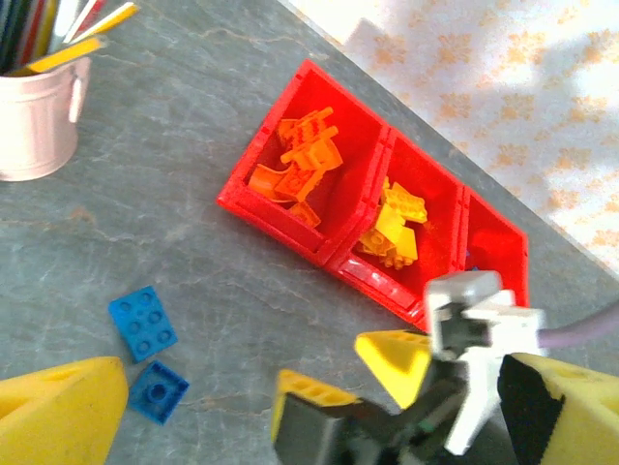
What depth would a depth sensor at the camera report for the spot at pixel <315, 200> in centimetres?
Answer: Approximately 43.0 cm.
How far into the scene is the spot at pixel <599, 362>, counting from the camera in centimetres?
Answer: Approximately 61.9 cm.
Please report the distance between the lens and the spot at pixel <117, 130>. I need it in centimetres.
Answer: Approximately 34.7 cm.
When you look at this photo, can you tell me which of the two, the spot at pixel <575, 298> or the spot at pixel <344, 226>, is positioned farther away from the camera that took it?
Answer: The spot at pixel <575, 298>.
